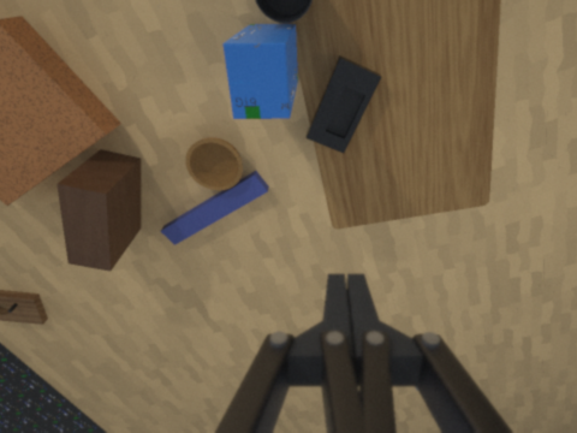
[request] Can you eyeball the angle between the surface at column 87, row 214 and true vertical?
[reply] Around 90°.
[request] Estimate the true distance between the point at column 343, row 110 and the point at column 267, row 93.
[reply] Around 5.5 in.
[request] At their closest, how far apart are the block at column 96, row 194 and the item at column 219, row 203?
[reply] Around 1.1 in.
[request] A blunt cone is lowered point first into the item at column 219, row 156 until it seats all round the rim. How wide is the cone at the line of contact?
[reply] Around 2.2 in.
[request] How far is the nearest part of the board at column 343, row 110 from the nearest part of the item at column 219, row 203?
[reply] Around 3.0 in.
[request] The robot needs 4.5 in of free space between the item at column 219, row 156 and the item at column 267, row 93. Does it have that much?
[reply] No.
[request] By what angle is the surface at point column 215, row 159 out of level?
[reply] Around 0°.
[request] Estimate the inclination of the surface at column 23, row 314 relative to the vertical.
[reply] Around 90°.
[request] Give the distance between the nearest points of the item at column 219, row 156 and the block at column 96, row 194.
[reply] Around 2.4 in.
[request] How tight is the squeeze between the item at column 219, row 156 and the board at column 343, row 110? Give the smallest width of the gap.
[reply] Around 3.0 in.
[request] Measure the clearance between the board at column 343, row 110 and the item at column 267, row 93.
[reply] Around 1.2 in.
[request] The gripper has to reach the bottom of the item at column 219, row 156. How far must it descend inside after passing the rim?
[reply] Around 0.7 in.
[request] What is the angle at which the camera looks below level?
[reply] Around 57°.
